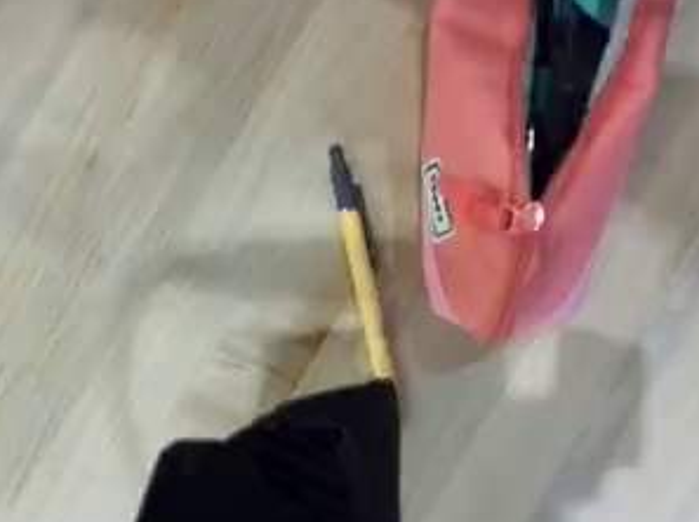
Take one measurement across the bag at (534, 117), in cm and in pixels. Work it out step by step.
Real size ≈ 9.6 cm
Edge pixels: (426, 99), (639, 135)
Apparent size = sqrt((639 - 426)^2 + (135 - 99)^2) = 216 px
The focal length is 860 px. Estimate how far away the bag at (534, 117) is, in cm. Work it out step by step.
Depth = focal length * real size / apparent size = 860 * 9.6 / 216 = 38.2 cm
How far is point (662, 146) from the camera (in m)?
0.444
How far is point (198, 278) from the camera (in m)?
0.433
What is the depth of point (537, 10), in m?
0.409
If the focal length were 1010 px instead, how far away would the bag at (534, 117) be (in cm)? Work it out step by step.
Depth = focal length * real size / apparent size = 1010 * 9.6 / 216 = 44.9 cm
